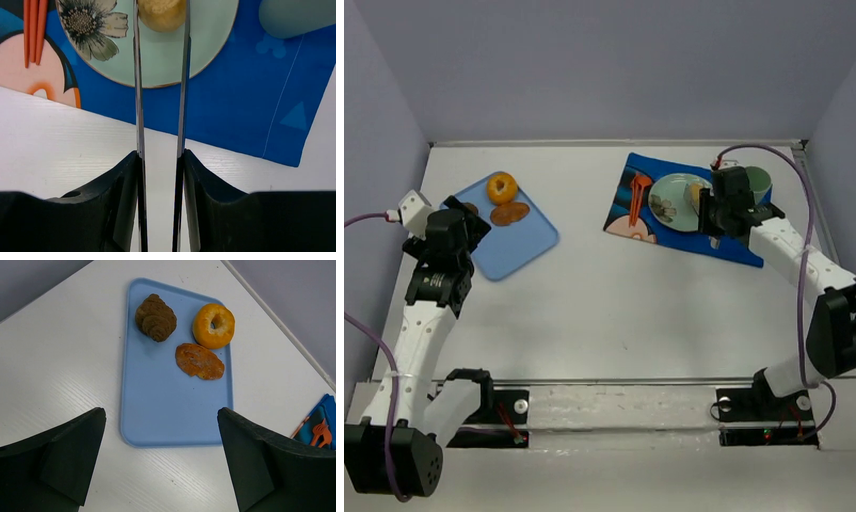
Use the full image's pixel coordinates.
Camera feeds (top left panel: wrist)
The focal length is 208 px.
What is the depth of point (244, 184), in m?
0.265
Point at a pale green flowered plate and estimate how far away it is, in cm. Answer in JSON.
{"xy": [210, 48], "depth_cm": 22.4}
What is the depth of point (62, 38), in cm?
24.3
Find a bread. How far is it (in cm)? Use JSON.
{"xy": [160, 13], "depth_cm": 18.9}
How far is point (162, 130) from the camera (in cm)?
25.6
